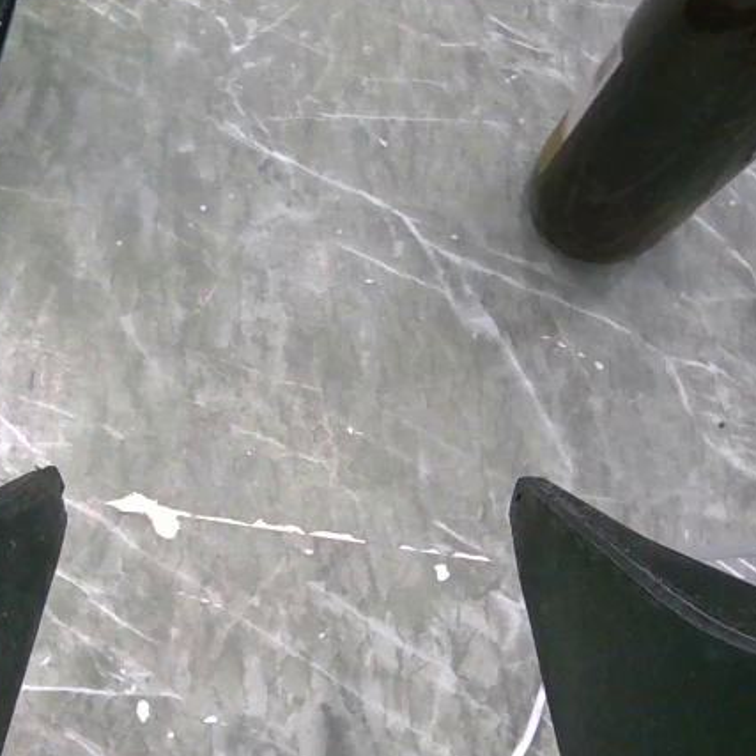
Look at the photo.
In the left-right direction, how far is the bottle at pixel <739, 46> from the fingers?
[A] left 14.3 cm
[B] right 14.3 cm
[B] right 14.3 cm
In this picture, how far from the camera is the bottle at pixel <739, 46>?
[A] 24.6 cm
[B] 52.2 cm
[A] 24.6 cm
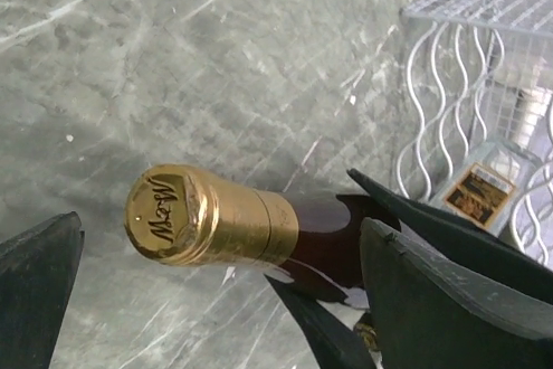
In the left-right direction, how far is the gold cap at pixel <201, 220> from the fingers, in centimeters?
left 0.3 cm
In this picture, how far from the camera is the gold cap at pixel <201, 220>?
[A] 38.3 cm
[B] 66.1 cm
[C] 12.8 cm
[D] 22.2 cm
[C] 12.8 cm
